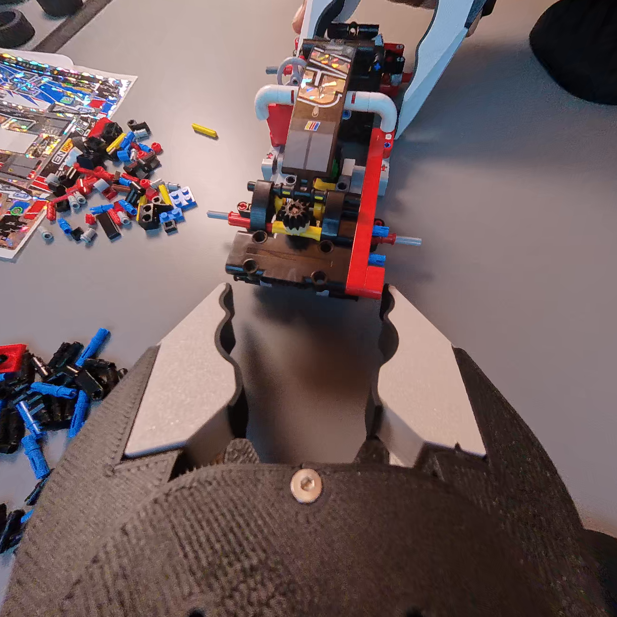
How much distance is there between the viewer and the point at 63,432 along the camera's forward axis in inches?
5.59

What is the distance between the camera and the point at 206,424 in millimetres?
65

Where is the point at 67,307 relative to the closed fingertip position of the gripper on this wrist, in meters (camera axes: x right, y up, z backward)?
(-0.157, -0.014, -0.016)

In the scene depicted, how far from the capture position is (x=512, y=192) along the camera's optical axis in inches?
7.24

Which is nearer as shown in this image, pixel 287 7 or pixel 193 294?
pixel 193 294

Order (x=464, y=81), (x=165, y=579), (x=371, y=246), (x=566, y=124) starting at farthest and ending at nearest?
(x=464, y=81), (x=566, y=124), (x=371, y=246), (x=165, y=579)

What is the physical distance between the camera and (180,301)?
0.548 ft

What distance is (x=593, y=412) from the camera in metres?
0.134

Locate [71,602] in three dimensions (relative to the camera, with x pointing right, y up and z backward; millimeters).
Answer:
(-34, -42, -37)

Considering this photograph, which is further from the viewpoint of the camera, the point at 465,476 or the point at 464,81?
the point at 464,81

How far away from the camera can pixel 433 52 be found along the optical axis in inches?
6.46

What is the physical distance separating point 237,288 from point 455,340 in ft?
0.446

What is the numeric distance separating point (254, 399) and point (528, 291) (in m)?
0.176

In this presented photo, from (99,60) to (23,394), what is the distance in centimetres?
32.2

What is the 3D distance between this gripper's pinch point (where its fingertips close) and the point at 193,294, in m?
0.076

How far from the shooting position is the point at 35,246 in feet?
0.609

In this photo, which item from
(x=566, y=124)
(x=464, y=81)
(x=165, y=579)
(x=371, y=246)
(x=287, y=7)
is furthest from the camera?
(x=287, y=7)

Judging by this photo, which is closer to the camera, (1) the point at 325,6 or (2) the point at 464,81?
(1) the point at 325,6

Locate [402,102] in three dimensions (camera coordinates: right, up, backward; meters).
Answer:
(0.066, 0.144, -0.182)

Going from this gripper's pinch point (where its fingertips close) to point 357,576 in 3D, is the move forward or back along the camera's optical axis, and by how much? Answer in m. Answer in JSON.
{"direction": "back", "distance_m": 0.113}

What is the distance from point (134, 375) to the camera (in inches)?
3.07

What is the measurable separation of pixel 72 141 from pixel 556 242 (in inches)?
14.37

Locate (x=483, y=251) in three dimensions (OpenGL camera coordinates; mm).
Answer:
(114, 37, -169)

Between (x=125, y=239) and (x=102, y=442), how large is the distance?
0.169m

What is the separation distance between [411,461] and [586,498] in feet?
0.424

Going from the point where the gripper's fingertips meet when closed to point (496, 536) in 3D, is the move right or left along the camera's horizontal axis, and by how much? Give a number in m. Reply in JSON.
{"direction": "right", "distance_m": 0.032}

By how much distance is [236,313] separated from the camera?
0.532 ft
